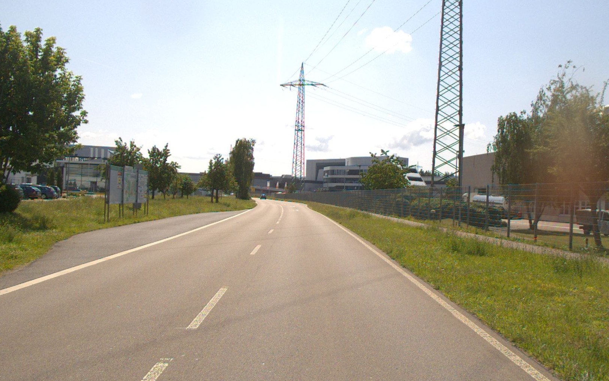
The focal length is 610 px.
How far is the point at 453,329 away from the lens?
711 cm

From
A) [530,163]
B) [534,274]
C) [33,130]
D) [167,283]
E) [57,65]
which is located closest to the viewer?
[167,283]

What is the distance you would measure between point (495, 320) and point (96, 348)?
4.67m

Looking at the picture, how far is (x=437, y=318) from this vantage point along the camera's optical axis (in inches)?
306

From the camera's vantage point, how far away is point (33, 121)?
927 inches

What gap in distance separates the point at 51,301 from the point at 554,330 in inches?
261

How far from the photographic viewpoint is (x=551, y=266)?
41.5 feet

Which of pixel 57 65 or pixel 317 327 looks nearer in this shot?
pixel 317 327

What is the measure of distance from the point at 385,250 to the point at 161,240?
7.29 m

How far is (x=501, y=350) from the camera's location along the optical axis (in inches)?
245

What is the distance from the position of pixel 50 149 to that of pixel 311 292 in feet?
64.7

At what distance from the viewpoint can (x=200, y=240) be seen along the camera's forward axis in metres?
20.1

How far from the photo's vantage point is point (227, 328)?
6.95 metres

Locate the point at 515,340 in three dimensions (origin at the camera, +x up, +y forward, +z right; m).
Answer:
(-1.54, 6.49, 2.28)

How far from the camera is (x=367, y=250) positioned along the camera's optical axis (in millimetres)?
17239

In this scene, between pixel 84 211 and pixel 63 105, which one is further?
pixel 84 211

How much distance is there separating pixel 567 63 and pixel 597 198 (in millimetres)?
28361

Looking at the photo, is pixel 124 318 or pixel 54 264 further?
pixel 54 264

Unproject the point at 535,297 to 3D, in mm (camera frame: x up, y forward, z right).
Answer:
(-1545, 9083, 3486)

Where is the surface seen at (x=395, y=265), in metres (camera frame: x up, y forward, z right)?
(-1.60, 13.63, 2.06)

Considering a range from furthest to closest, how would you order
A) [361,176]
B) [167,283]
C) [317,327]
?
1. [361,176]
2. [167,283]
3. [317,327]

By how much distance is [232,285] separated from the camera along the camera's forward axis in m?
10.3

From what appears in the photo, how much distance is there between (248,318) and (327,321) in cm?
99
